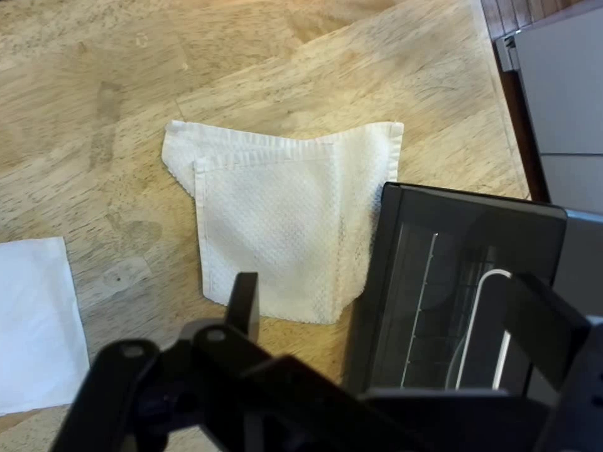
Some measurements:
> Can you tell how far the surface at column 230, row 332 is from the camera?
About 116 mm
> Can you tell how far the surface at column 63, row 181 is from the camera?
About 368 mm
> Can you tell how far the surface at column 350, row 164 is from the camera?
About 432 mm
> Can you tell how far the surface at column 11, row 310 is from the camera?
About 365 mm
